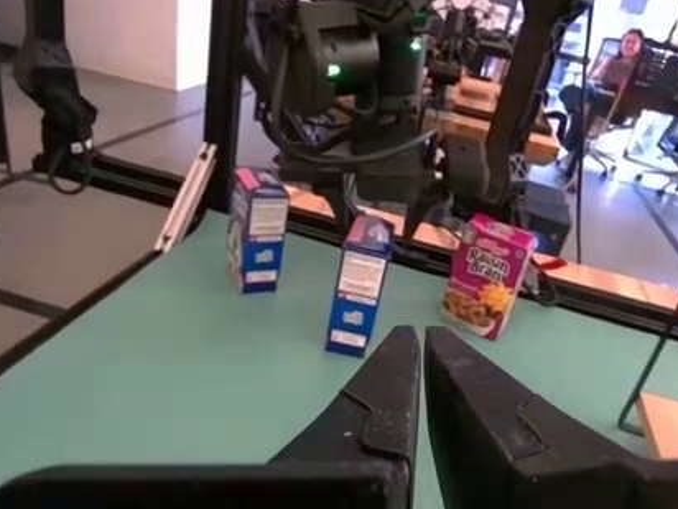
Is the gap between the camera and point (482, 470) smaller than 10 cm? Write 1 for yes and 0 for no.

1

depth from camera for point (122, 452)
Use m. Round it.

0.39

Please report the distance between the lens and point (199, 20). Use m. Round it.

4.35

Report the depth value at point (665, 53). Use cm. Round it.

332

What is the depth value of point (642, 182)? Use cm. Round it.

415

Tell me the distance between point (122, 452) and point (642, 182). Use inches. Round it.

183

